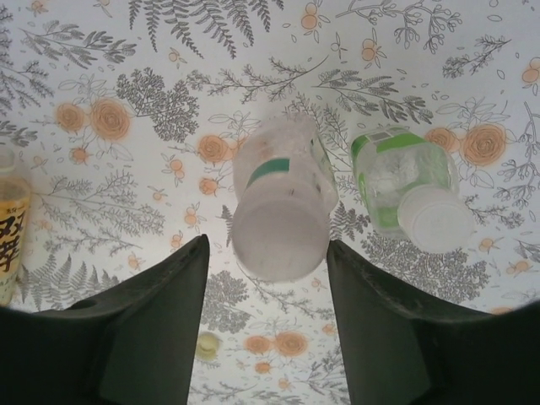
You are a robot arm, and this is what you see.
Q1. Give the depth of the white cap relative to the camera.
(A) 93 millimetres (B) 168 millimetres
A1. (B)

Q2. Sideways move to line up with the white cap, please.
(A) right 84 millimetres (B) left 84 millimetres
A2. (A)

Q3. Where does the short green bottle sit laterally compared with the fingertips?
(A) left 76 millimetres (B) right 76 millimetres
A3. (B)

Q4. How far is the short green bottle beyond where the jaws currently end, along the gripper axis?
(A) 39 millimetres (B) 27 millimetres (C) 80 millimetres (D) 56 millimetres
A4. (D)

